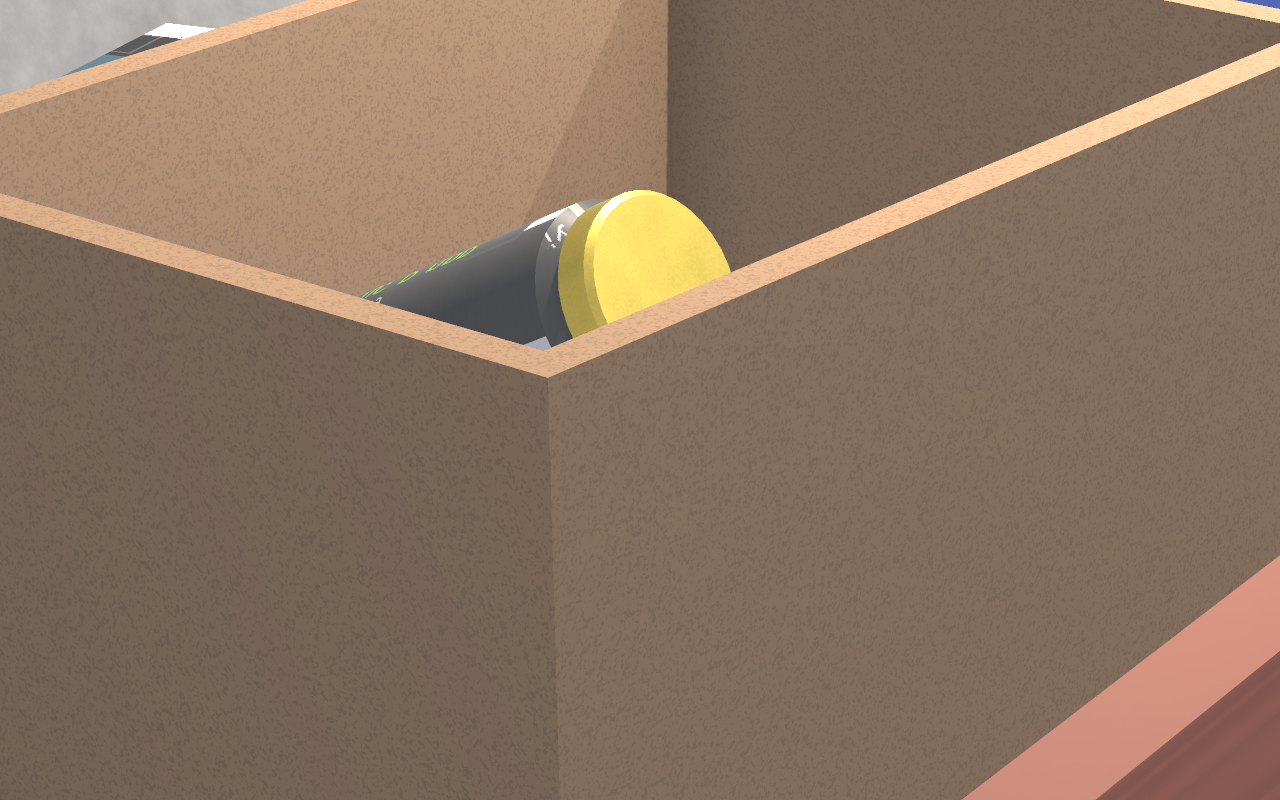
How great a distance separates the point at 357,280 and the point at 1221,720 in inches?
27.68

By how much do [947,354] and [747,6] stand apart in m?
0.329

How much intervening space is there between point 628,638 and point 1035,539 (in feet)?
0.627

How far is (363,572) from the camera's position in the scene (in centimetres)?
115.3

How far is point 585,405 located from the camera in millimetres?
1098

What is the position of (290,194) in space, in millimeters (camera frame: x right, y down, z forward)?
(-117, -69, 1412)

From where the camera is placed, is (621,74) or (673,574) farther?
(621,74)

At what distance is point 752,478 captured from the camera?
1161mm

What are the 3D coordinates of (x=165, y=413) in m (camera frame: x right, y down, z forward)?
(-0.134, 0.004, 1.189)

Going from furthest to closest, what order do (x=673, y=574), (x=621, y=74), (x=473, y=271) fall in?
(x=621, y=74) > (x=473, y=271) > (x=673, y=574)

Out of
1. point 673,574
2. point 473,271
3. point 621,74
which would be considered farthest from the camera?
point 621,74

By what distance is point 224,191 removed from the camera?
1.388 meters

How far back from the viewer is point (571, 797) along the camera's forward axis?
1.131m

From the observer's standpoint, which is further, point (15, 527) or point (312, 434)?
point (15, 527)

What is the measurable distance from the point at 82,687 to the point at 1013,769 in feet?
1.801

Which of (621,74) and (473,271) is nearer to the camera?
(473,271)

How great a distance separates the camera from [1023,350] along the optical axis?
49.24 inches

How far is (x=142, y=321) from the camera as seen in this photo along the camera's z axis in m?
1.184

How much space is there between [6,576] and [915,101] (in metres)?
0.394

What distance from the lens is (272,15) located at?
4.597ft

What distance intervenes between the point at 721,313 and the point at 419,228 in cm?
34.8

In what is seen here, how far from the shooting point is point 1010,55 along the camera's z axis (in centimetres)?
144.7

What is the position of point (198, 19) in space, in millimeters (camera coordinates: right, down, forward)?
(-514, -443, 4916)
